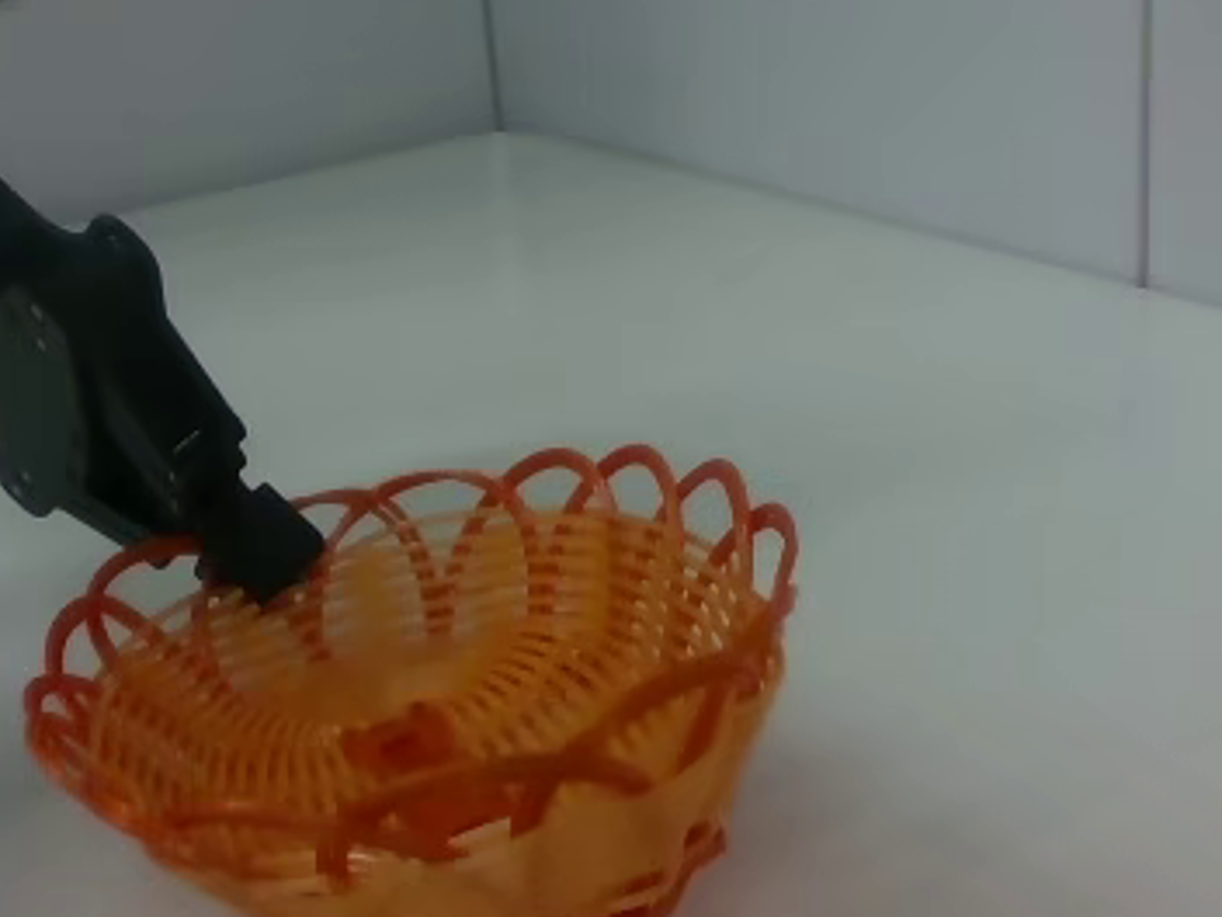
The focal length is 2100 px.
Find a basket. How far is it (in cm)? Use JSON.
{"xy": [536, 831], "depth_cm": 31.8}
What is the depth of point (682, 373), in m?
0.644
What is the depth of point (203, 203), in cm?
92.9
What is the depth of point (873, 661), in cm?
45.1
